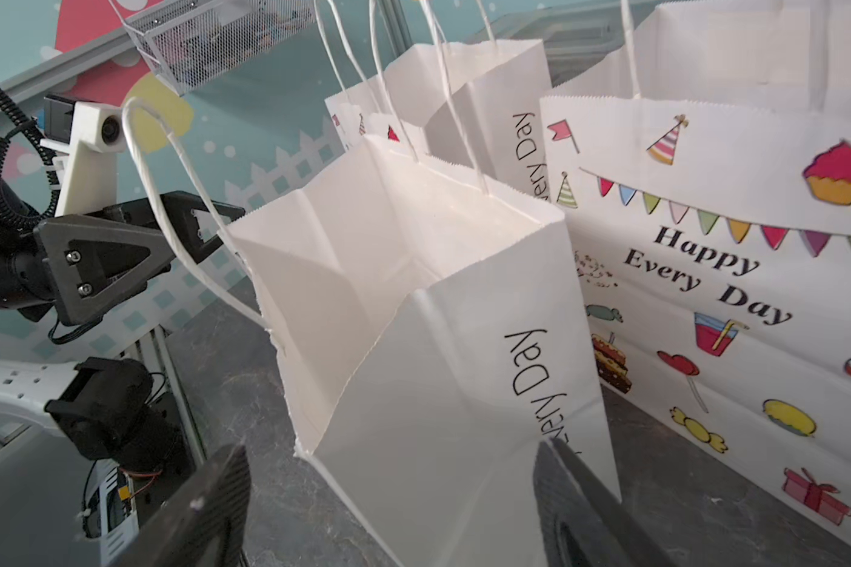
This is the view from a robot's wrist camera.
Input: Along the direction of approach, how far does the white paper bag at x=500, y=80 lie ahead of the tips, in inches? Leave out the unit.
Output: 12.2
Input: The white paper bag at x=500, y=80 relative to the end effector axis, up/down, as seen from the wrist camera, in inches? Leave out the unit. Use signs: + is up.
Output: 2.0
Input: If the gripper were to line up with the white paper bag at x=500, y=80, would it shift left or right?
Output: right
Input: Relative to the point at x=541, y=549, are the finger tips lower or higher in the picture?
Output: higher
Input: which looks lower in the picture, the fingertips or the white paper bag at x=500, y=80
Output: the fingertips
